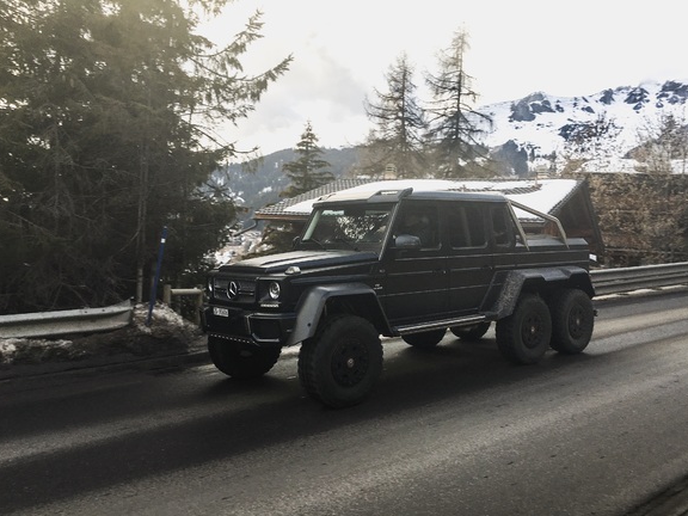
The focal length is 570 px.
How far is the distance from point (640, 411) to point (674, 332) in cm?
554

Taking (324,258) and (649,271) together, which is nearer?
(324,258)

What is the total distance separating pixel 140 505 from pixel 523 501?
252 centimetres

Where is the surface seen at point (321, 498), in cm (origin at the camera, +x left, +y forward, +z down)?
(15, 382, 161)

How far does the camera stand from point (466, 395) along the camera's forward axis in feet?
20.4

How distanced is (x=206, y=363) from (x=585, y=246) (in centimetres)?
589

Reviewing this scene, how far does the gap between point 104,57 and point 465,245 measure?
753 centimetres

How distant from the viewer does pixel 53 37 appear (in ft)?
33.1

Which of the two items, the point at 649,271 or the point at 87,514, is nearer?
the point at 87,514

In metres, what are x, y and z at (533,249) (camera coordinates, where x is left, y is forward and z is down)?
(-2.64, 7.89, -0.12)

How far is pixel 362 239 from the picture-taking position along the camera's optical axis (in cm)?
659

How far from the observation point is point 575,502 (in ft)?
12.3

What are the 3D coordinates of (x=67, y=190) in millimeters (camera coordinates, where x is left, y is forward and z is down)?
(4789, 9989, -1169)

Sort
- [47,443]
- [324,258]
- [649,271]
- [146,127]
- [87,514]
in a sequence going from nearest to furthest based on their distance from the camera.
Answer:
[87,514] < [47,443] < [324,258] < [146,127] < [649,271]

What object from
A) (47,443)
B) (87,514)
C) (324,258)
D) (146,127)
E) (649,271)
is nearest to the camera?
(87,514)

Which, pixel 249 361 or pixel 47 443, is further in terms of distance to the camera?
pixel 249 361

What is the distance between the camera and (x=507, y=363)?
774 centimetres

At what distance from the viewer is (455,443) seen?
483 cm

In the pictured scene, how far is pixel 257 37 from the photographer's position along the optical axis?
12.1m

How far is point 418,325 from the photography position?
6.52 metres

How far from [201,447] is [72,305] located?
7.48 m

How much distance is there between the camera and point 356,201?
22.5ft

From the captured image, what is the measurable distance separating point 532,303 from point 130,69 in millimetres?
8225
